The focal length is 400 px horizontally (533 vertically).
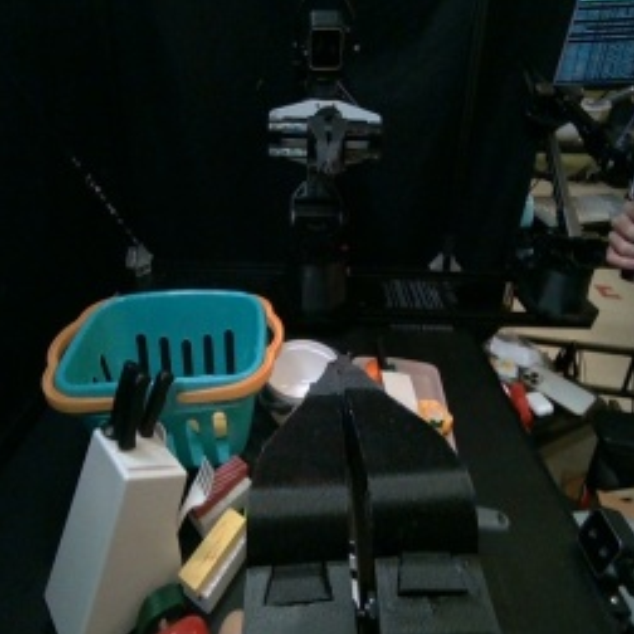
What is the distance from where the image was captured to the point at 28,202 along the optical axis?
2.015 feet

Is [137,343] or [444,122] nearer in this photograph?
[137,343]

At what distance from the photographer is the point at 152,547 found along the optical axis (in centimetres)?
35.8

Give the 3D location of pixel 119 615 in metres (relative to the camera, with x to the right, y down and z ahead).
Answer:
(-0.176, 0.199, 0.347)

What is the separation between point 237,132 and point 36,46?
0.35 meters

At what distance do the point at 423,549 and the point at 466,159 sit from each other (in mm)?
870

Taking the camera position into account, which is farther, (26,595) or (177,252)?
(177,252)

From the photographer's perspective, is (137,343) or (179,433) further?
(137,343)

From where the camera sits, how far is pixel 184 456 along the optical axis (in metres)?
0.48

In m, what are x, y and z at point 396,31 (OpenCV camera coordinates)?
(0.156, -0.423, 0.777)

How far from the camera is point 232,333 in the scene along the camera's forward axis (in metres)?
0.58

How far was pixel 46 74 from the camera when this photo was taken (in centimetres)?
64.3

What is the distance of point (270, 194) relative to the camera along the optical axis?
2.857 ft

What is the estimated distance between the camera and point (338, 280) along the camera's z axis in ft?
2.44

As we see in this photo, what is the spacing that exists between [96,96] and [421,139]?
0.66m

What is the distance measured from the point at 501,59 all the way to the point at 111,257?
0.86m

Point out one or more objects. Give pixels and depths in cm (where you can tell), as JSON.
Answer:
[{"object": "teal basket", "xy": [159, 361], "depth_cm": 58.0}, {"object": "round silvery lid", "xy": [303, 376]}]

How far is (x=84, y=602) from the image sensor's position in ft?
1.08
